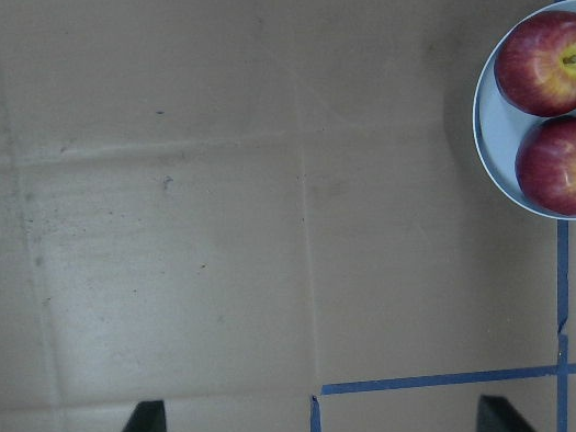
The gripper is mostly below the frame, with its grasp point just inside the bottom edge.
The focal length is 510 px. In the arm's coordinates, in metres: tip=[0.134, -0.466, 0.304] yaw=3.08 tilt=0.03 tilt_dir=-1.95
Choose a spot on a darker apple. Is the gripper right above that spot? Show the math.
Darker apple: pixel (553, 61)
Going straight down, the gripper lands at: (294, 266)
Gap right in the picture: about 0.191 m
Gap up in the picture: about 0.158 m
Picture right, in the arm's axes = (cos(yaw), sin(yaw)) = (cos(3.08), sin(3.08)) = (-0.998, 0.062)
Picture up, in the arm's axes = (-sin(yaw), cos(yaw)) = (-0.062, -0.998)
Move = gap right * picture right + gap up * picture up = 0.191 * (-0.998, 0.062) + 0.158 * (-0.062, -0.998) = (-0.200, -0.146) m
New position = tip + move = (0.134, -0.466) + (-0.200, -0.146) = (-0.066, -0.612) m
Distance to move = sqrt((-0.200)^2 + (-0.146)^2) = 0.248 m
Lined up (within 0.02 m)? 0.248 >= 0.02, so no
